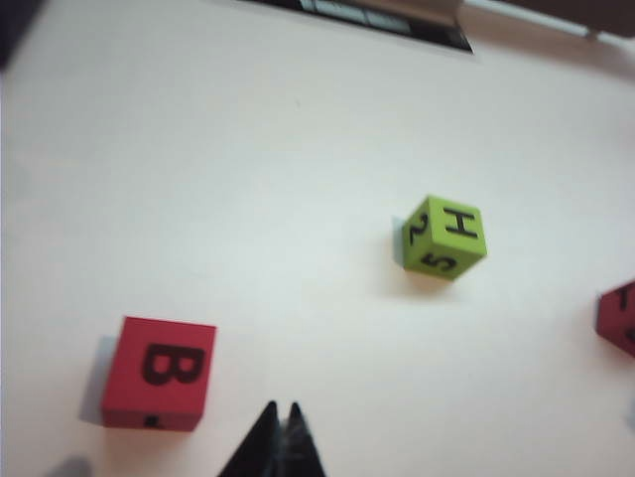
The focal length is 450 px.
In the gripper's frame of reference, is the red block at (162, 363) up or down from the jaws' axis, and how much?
down 9.6 cm
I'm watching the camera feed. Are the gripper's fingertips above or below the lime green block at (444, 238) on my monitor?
below
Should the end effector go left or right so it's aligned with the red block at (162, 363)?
left
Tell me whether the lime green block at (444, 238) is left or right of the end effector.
right
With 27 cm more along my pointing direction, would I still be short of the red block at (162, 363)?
no
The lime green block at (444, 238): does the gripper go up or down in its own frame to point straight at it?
down
